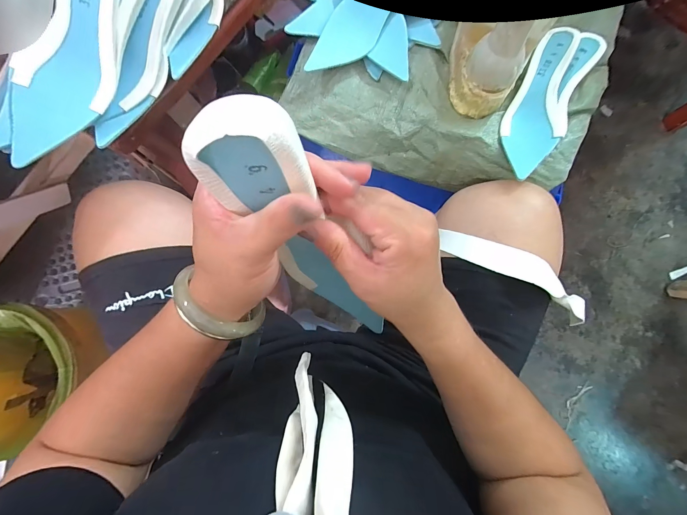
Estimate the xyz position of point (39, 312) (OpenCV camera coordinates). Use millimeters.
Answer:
(-573, 104, 578)

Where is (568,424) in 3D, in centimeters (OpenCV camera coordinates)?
(59.1, 44.0, 80.7)

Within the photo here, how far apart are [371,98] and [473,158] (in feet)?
0.593

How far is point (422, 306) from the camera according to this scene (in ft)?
0.658

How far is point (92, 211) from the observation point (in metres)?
0.387

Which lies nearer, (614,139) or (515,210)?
(515,210)

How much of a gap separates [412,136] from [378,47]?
0.467 feet

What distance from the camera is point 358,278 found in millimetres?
198

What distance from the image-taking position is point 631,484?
789 mm

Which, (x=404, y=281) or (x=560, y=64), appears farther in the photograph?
(x=560, y=64)

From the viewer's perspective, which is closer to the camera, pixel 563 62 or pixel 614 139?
pixel 563 62

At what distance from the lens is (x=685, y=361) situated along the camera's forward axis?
84.2 centimetres

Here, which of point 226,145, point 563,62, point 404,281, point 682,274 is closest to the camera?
point 226,145

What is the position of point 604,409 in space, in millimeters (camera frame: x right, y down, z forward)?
(701, 409, 824)

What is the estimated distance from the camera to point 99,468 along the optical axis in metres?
0.222

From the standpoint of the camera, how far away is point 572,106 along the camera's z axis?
0.463 meters

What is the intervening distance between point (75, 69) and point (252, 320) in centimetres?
34.1

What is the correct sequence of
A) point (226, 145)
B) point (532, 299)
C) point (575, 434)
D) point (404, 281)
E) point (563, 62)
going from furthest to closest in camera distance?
point (575, 434) → point (563, 62) → point (532, 299) → point (404, 281) → point (226, 145)

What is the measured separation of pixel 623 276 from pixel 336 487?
1.074 metres

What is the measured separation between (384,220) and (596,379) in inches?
38.55

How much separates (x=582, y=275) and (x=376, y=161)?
0.740 m

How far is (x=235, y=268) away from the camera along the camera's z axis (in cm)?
17.7

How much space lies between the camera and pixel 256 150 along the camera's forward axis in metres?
0.143
